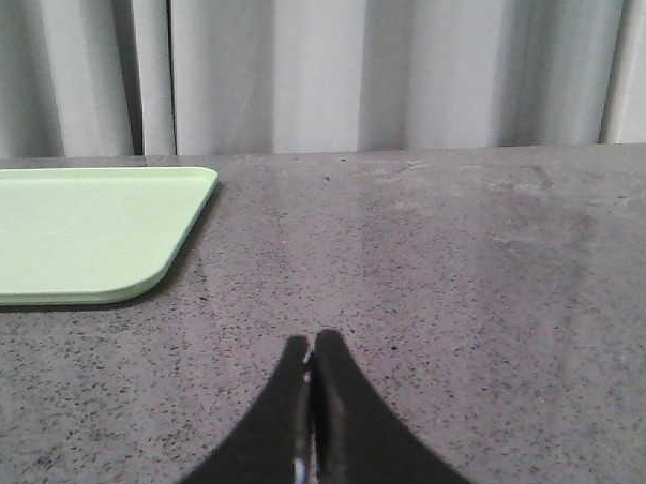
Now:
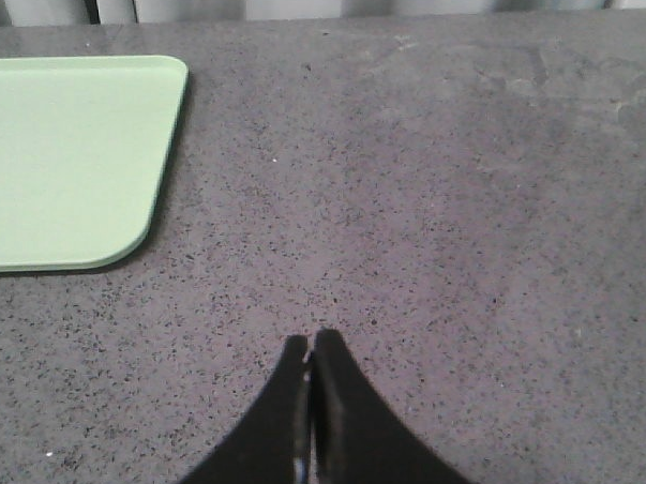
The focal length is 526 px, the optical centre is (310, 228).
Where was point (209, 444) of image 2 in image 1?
[205, 448]
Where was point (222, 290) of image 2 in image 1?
[233, 323]
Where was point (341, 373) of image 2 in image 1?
on the gripper
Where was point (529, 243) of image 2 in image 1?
[555, 290]
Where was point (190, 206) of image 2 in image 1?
[208, 263]
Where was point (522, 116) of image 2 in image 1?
[533, 206]
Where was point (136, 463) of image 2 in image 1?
[120, 463]
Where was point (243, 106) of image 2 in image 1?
[266, 201]
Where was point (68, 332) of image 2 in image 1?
[67, 353]
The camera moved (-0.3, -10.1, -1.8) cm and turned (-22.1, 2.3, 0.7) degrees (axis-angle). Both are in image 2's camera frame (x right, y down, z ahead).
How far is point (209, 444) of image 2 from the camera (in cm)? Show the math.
In image 1: (205, 448)
Lens distortion: small
With the camera's turn undone = (205, 448) rotated by (22.1, -2.3, -0.7) degrees = (193, 236)
Disparity in y = 236 - 444 = -208 px
Pixels from centre = 236 - 228 = 8 px
Depth = (focal length · move down - pixels from centre · move ahead) / disparity = (526 · (-10.1) - 8 · (-1.8)) / (-208) = (-5312.6 - (-14.4)) / (-208) = -5298.2 / (-208) = 25.5 cm
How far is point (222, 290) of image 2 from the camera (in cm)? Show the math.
In image 1: (233, 323)
Lens distortion: small
With the camera's turn undone = (233, 323) rotated by (22.1, -2.3, -0.7) degrees = (210, 119)
Disparity in y = 119 - 290 = -171 px
Pixels from centre = 119 - 228 = -109 px
Depth = (focal length · move down - pixels from centre · move ahead) / disparity = (526 · (-10.1) - (-109) · (-1.8)) / (-171) = (-5312.6 - 196.2) / (-171) = -5508.8 / (-171) = 32.2 cm
